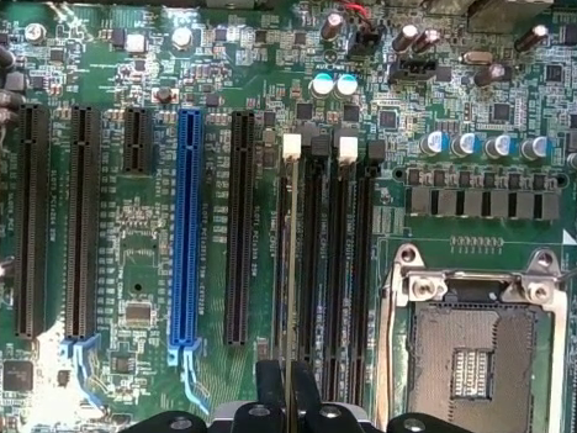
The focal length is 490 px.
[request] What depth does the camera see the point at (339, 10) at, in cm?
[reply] 19.7
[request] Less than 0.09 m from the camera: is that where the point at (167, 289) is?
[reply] no
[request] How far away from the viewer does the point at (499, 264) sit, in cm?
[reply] 20.3
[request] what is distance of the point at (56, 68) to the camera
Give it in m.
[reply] 0.187
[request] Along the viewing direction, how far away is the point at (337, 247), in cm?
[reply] 19.4
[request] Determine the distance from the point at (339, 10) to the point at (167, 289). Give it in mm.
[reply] 131
